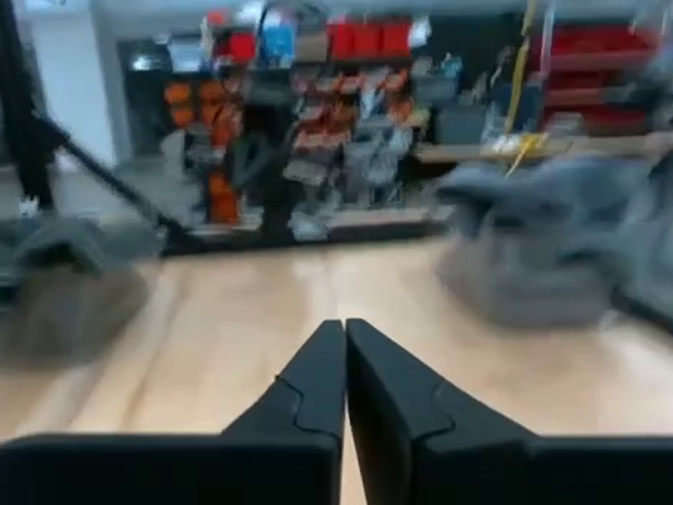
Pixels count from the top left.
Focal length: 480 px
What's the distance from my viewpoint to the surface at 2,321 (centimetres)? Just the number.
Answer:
41.8
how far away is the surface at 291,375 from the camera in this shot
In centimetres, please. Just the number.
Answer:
7.4
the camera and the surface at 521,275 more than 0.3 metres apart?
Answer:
yep
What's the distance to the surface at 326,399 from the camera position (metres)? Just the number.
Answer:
0.066
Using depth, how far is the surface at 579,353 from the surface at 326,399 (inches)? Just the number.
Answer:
16.8
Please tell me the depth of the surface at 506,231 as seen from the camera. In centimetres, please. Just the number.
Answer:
47.4
